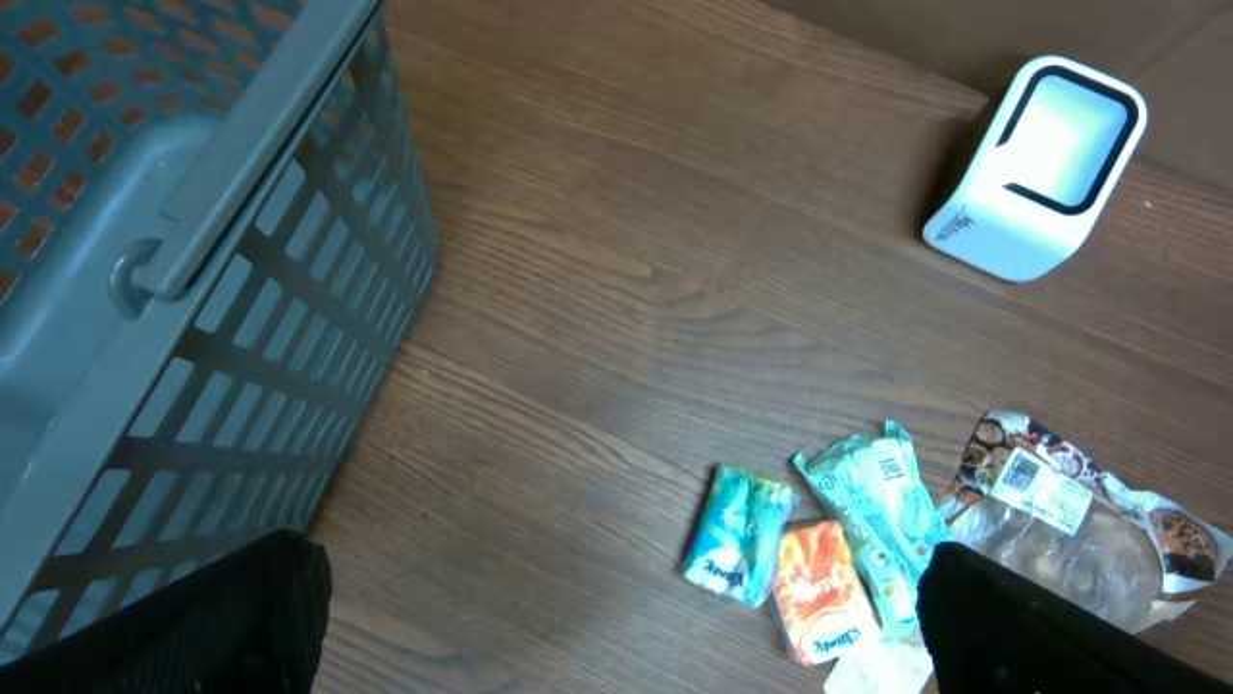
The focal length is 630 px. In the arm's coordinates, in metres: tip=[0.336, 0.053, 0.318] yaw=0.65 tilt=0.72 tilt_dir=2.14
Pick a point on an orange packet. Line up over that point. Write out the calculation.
Orange packet: pixel (829, 623)
Spot straight below the gripper: (582, 529)
Offset right in the image ≈ 0.147 m
Offset up in the image ≈ -0.054 m
Image right, in the arm's axes = (cos(yaw), sin(yaw)) = (cos(0.65), sin(0.65)) = (0.796, 0.605)
Image up, in the arm's axes = (-sin(yaw), cos(yaw)) = (-0.605, 0.796)
Move = offset right × image right + offset up × image up = 0.147 × (0.796, 0.605) + (-0.054) × (-0.605, 0.796) = (0.150, 0.046) m
Goal = tip + move = (0.336, 0.053) + (0.150, 0.046) = (0.486, 0.099) m
Distance to move = √(0.150² + 0.046²) = 0.157 m
Lined up before the move (within 0.02 m)? 0.157 ≥ 0.02, so no
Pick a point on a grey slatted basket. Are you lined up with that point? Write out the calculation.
Grey slatted basket: pixel (220, 240)
Spot straight below the gripper: (582, 529)
Offset right in the image ≈ -0.100 m
Offset up in the image ≈ 0.077 m
Image right, in the arm's axes = (cos(yaw), sin(yaw)) = (cos(0.65), sin(0.65)) = (0.796, 0.605)
Image up, in the arm's axes = (-sin(yaw), cos(yaw)) = (-0.605, 0.796)
Move = offset right × image right + offset up × image up = -0.100 × (0.796, 0.605) + 0.077 × (-0.605, 0.796) = (-0.126, 0.001) m
Goal = tip + move = (0.336, 0.053) + (-0.126, 0.001) = (0.210, 0.054) m
Distance to move = √((-0.126)² + 0.001²) = 0.126 m
Lined up (within 0.02 m)? 0.126 ≥ 0.02, so no
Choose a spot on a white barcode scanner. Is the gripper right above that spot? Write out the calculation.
White barcode scanner: pixel (1012, 224)
Spot straight below the gripper: (582, 529)
Offset right in the image ≈ 0.280 m
Offset up in the image ≈ 0.195 m
Image right, in the arm's axes = (cos(yaw), sin(yaw)) = (cos(0.65), sin(0.65)) = (0.796, 0.605)
Image up, in the arm's axes = (-sin(yaw), cos(yaw)) = (-0.605, 0.796)
Move = offset right × image right + offset up × image up = 0.280 × (0.796, 0.605) + 0.195 × (-0.605, 0.796) = (0.105, 0.325) m
Goal = tip + move = (0.336, 0.053) + (0.105, 0.325) = (0.441, 0.378) m
Distance to move = √(0.105² + 0.325²) = 0.342 m
Lined up (within 0.02 m)? 0.342 ≥ 0.02, so no
